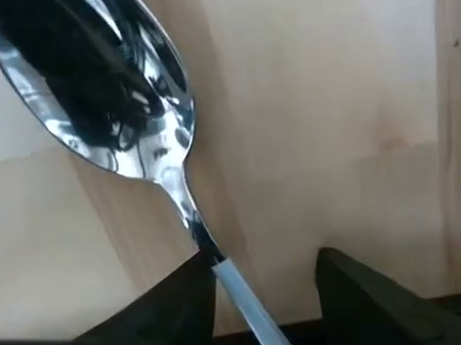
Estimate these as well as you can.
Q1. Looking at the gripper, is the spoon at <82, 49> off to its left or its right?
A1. left

